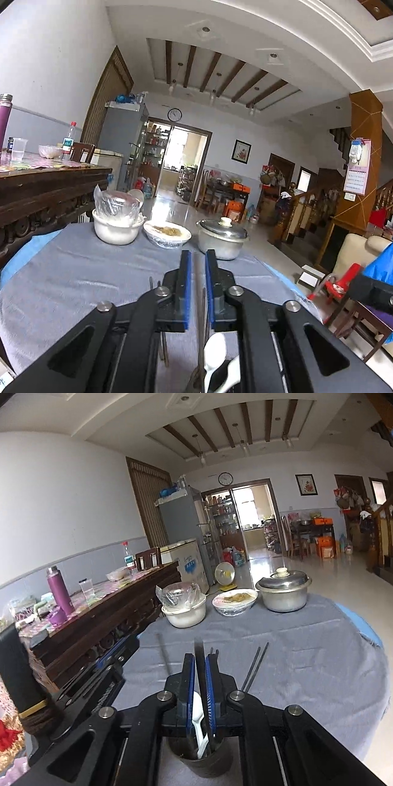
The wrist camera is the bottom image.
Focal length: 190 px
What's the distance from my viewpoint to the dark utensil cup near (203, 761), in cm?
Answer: It's about 17.4 cm away.
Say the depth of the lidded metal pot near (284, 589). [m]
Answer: The camera is 0.584 m from the lidded metal pot near (284, 589).
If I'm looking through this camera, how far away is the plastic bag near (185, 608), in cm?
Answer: I'd say 68.4 cm.
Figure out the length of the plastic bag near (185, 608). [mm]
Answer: 164 mm.
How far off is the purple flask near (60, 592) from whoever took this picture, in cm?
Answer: About 57.5 cm.
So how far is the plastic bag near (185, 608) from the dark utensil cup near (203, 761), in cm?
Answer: Roughly 54.6 cm in a straight line.
